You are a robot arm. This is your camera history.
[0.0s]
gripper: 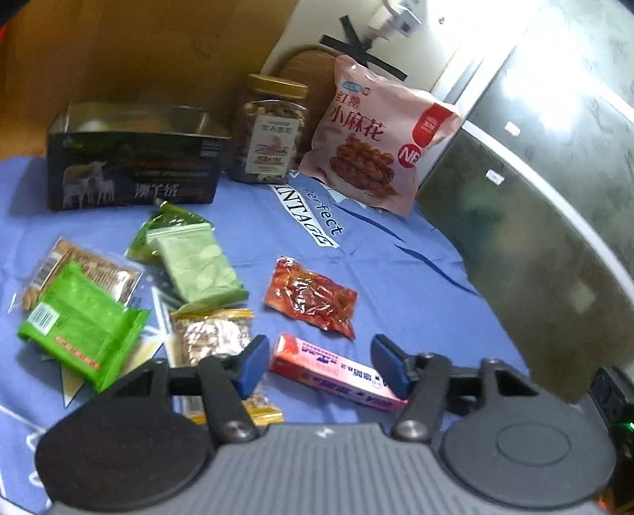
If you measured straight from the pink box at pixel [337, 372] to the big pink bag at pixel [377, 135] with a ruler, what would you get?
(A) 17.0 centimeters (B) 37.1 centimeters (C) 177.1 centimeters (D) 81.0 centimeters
(B)
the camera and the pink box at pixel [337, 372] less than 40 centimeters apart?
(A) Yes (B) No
(A)
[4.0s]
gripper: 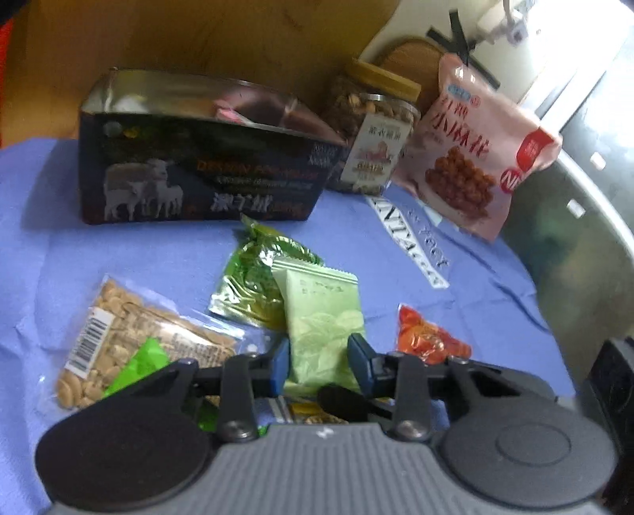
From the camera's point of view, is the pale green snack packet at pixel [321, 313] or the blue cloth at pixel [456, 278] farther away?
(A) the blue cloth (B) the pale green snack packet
(A)
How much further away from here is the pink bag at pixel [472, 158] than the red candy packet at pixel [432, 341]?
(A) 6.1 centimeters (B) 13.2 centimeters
(B)
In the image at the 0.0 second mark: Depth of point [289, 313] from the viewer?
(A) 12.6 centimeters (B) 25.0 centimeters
(B)
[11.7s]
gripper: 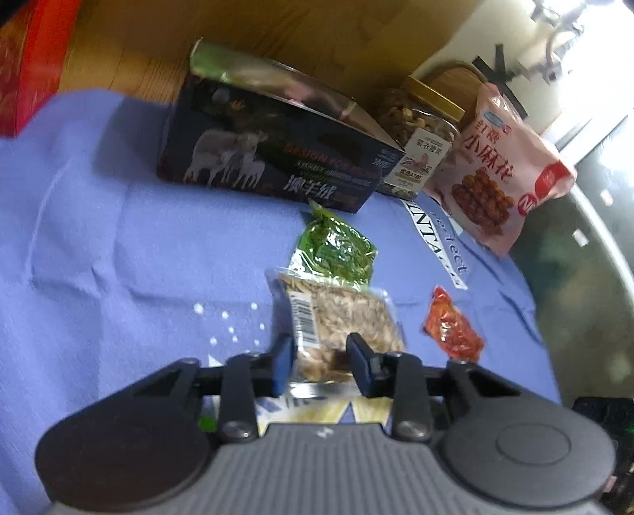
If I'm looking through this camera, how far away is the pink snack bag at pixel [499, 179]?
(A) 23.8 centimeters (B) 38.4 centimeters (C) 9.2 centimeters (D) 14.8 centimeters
(B)
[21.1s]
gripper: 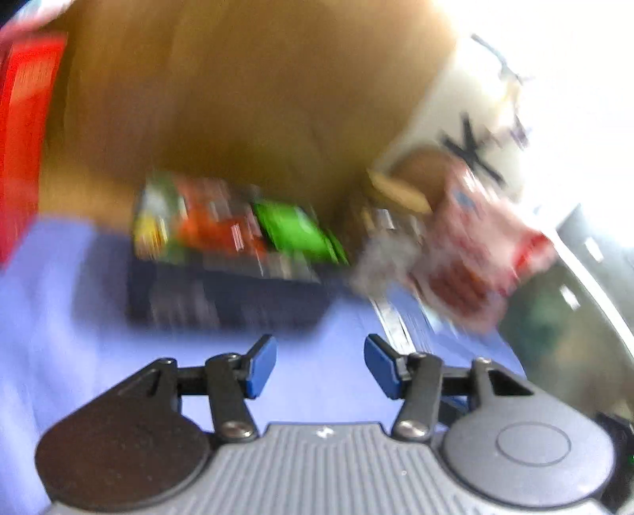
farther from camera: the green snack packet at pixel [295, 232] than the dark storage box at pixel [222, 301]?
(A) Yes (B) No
(A)
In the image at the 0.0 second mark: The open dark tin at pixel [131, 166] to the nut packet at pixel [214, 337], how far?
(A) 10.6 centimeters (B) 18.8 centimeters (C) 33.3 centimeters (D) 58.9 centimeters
(B)
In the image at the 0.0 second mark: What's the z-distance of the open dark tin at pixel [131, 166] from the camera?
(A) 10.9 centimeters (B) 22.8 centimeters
(B)
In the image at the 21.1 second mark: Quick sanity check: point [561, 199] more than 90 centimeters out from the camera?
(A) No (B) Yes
(A)
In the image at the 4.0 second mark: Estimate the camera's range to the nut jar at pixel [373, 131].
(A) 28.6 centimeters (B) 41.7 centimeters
(A)
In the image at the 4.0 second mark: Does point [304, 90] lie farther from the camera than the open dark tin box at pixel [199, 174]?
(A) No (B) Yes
(B)
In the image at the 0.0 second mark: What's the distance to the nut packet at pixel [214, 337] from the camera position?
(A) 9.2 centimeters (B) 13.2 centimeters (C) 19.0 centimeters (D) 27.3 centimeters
(C)
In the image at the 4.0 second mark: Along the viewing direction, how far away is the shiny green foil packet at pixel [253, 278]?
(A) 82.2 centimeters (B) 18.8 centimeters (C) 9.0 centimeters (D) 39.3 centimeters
(B)
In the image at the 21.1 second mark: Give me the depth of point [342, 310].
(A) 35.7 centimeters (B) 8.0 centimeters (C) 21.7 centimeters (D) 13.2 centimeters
(A)
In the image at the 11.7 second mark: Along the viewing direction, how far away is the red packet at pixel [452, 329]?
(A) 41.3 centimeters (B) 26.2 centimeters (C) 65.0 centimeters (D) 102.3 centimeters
(B)
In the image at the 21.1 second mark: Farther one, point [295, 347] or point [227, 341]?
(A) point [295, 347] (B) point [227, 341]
(A)
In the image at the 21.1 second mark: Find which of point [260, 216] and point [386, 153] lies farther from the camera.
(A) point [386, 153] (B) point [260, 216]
(A)
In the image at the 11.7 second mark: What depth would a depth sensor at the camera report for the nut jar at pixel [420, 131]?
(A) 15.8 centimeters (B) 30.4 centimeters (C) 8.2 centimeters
(B)
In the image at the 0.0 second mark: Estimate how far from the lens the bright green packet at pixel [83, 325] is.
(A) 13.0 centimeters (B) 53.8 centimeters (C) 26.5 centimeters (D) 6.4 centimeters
(A)
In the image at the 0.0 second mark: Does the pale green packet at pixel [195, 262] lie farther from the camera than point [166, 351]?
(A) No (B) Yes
(B)
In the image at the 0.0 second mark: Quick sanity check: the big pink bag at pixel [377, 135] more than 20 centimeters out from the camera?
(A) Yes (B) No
(A)
